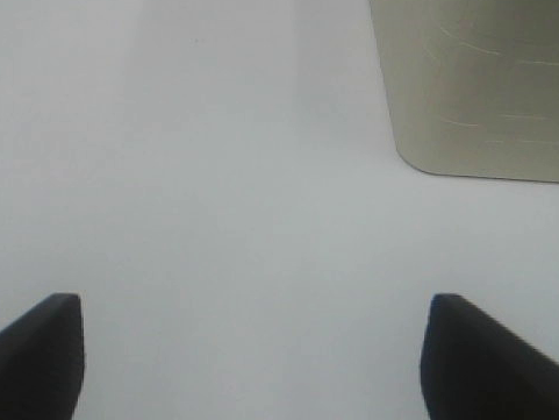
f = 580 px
Looking through the camera, point (416, 223) is about 42.4cm away.
Looking through the camera, point (358, 379) is about 34.9cm away.
Looking through the camera, point (320, 36) is about 54.5cm away.
Looking through the camera, point (239, 404) is about 33.2cm away.
Looking through the camera, point (140, 159) is about 43.1cm away.
Looking through the camera, point (472, 50) is about 35.0cm away.
